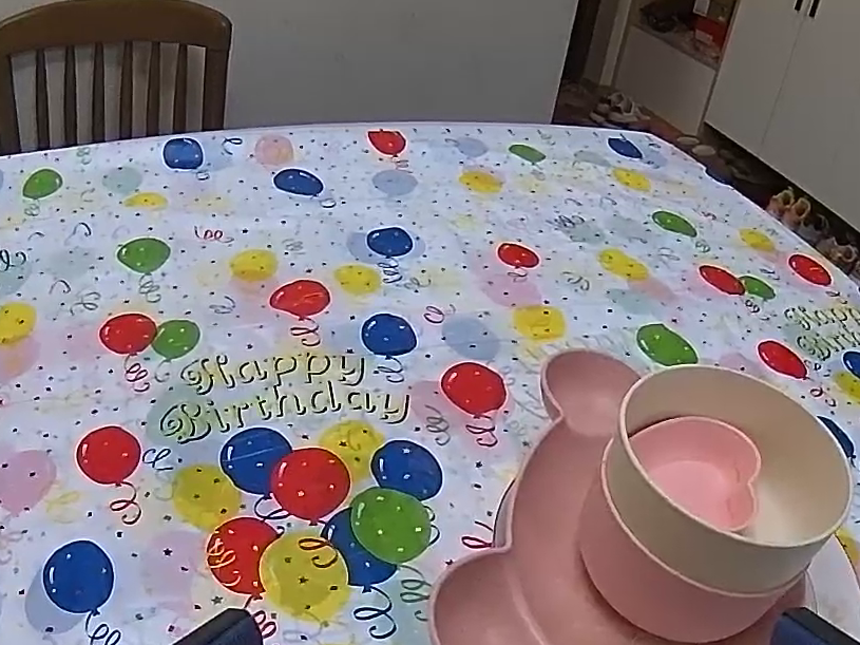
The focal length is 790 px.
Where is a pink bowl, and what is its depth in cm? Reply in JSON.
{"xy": [646, 592], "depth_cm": 34.6}
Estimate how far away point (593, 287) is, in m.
0.648
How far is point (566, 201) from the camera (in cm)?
77.1
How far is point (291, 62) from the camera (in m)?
1.346
